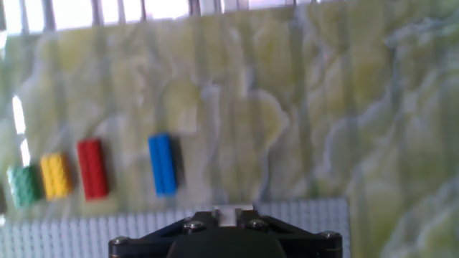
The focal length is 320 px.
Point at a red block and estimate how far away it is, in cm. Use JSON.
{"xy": [91, 163], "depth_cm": 26.2}
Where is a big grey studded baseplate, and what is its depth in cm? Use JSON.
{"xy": [75, 237], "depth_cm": 27.2}
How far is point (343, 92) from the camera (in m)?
0.274
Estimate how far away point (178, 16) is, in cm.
27.0
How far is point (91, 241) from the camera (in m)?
0.273
